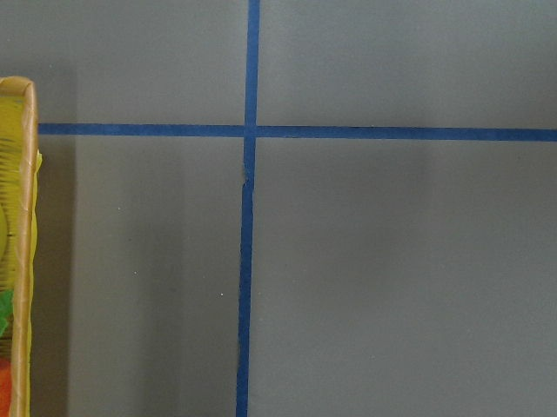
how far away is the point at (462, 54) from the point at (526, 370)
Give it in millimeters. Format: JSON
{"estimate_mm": 267}
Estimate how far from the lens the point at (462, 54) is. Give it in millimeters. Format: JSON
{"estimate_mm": 336}
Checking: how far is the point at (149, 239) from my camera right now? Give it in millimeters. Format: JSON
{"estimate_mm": 349}
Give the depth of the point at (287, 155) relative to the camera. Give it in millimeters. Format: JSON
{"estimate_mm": 344}
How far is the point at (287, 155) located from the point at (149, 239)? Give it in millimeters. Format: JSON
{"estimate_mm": 140}
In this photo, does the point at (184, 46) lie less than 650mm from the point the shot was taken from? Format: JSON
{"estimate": true}
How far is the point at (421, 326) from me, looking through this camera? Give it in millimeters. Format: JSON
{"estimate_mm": 335}
